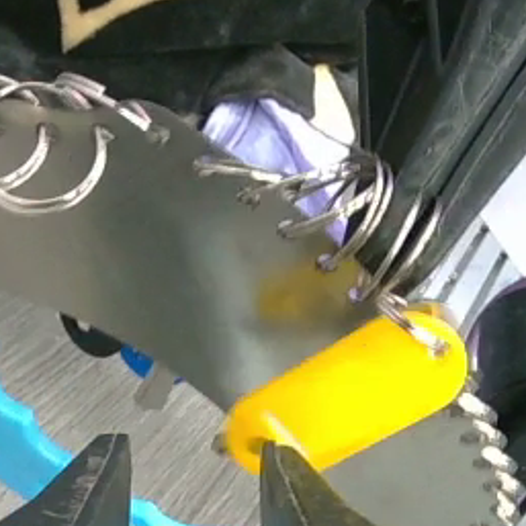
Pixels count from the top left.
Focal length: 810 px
**Question:** Which half of the photo should I crop off to remove the yellow-tagged key @ (346, 391), right or left?
A. left B. right
**Answer:** B

**Question:** In the picture, is moving to the yellow-tagged key @ (346, 391) from the centre a move towards or away from the right edge?
A. away from B. towards
**Answer:** B

